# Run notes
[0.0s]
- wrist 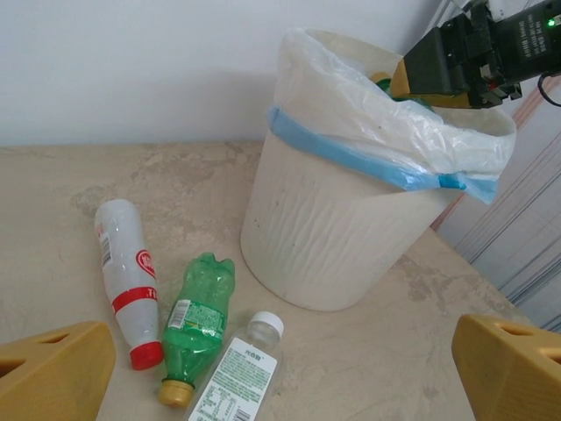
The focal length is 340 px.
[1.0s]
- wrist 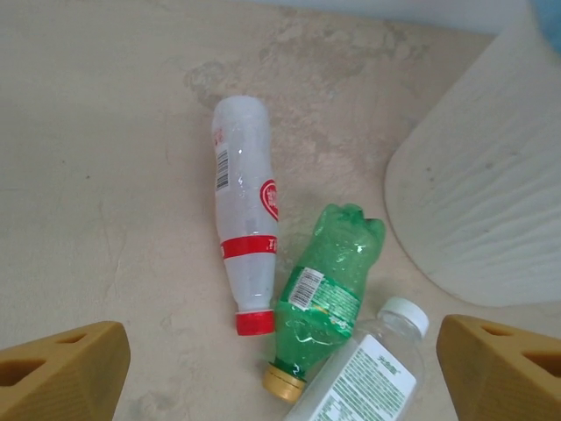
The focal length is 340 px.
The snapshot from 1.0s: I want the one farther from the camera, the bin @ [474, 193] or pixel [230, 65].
pixel [230, 65]
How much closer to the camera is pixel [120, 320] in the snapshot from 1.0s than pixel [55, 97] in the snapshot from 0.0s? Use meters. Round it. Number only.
0.28
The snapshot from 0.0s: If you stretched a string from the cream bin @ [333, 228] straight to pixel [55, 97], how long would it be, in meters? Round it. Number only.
0.49
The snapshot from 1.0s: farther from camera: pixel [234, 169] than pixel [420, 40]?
no
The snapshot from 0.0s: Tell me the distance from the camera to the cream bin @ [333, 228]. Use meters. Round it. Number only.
0.37
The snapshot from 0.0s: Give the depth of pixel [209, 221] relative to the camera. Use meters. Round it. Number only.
0.54
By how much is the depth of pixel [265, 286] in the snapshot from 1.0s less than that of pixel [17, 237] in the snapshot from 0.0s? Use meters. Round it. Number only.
0.14
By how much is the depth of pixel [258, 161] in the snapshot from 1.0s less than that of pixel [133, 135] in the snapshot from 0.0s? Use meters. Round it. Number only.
0.36
